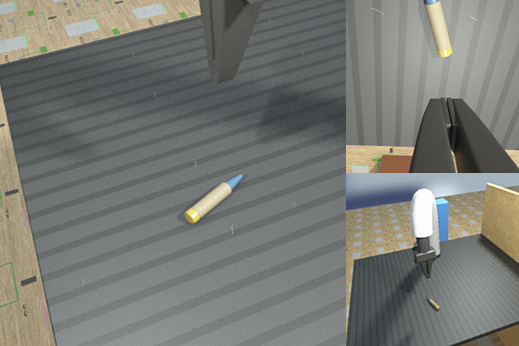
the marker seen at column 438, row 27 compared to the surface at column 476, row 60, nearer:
The marker seen at column 438, row 27
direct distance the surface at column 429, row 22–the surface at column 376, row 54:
80 mm
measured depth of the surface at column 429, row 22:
269 mm
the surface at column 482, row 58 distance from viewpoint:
311 mm
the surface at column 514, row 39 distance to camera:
299 mm
